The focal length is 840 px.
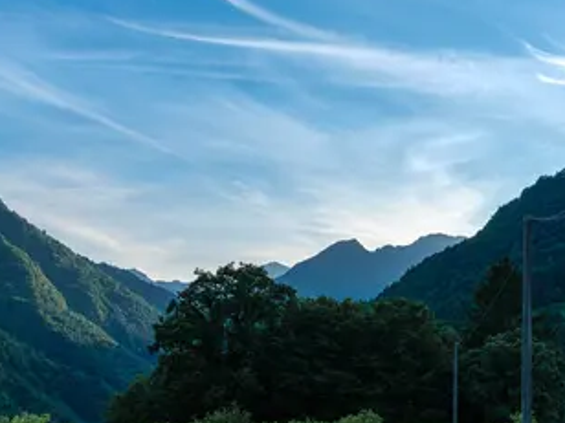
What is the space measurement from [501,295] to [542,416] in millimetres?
12530

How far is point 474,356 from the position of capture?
3915 centimetres

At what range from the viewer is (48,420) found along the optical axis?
11201 millimetres

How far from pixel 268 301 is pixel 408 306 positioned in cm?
694

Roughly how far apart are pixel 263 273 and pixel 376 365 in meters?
7.18

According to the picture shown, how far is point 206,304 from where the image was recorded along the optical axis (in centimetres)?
4106

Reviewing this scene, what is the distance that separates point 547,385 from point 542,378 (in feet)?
2.55

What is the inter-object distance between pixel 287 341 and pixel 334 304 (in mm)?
3405

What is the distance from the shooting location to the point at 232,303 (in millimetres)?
40808

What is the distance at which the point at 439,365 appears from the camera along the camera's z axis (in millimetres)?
39777

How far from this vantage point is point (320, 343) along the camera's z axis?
39990 mm

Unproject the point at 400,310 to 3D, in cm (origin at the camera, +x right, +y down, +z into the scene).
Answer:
(587, 493, 4126)

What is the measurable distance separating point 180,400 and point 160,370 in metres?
2.70

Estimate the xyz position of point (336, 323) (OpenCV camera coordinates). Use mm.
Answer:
(2647, 5485, 40757)

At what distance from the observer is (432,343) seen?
40.4 metres

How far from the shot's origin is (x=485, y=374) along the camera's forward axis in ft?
121

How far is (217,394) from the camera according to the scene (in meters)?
37.2

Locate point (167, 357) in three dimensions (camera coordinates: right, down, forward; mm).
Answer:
(-5464, 7039, 40256)
